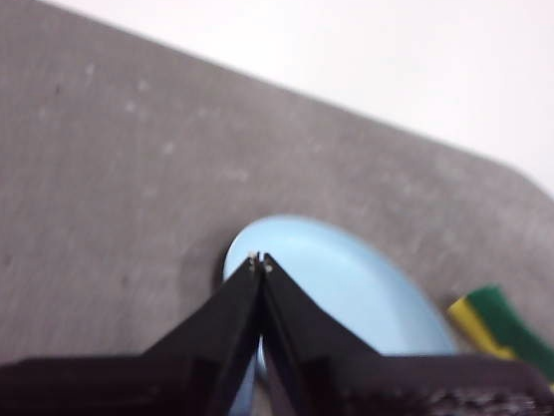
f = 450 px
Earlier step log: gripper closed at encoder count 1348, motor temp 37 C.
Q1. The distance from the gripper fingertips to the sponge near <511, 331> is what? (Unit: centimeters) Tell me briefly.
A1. My estimate: 38.5 cm.

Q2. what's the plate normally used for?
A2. It's normally used for holding or serving food.

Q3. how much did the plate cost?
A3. I can't tell what the plate cost from a photo.

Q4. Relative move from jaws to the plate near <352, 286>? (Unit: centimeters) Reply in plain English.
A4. 8.5 cm right, 16.8 cm down and 23.9 cm forward in the hand's frame.

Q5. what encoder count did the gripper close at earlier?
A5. It closed at encoder count 1348.

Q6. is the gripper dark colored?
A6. Yes, the gripper is dark, close to black.

